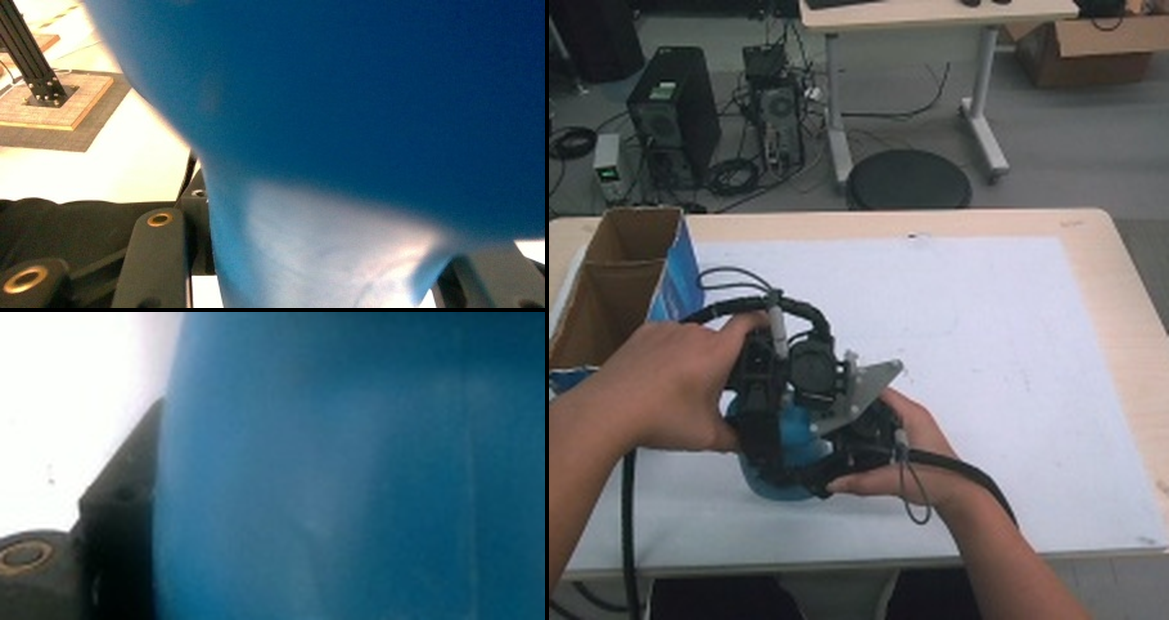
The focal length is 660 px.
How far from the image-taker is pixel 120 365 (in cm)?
27.7

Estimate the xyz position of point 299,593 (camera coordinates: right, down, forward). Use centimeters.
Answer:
(0.3, 1.2, 6.4)

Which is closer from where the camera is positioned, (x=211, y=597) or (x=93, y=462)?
(x=211, y=597)

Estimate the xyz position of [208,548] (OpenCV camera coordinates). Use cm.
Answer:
(-0.6, 0.8, 6.9)

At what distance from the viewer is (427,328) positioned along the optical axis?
62mm

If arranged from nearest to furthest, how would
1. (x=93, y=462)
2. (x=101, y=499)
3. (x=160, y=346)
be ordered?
(x=101, y=499)
(x=160, y=346)
(x=93, y=462)

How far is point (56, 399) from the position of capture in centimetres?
28.9

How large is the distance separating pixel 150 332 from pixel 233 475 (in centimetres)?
21.4

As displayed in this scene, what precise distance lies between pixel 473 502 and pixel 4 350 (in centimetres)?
26.2

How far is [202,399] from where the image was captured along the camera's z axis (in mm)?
70

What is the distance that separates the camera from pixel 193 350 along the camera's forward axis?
0.072 metres

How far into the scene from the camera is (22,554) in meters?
0.078

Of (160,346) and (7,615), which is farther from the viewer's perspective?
(160,346)

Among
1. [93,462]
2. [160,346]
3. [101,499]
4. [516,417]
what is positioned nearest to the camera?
[516,417]

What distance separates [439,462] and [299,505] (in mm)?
14

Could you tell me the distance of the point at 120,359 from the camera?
276mm

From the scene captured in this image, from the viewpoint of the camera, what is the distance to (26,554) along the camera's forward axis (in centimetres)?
7.8

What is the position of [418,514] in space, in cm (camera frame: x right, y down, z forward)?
(1.4, 0.5, 6.1)

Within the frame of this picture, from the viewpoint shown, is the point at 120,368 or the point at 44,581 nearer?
the point at 44,581

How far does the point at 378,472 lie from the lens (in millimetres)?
62

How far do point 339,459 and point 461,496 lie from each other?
0.47 inches

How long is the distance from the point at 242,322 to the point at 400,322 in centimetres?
1.7
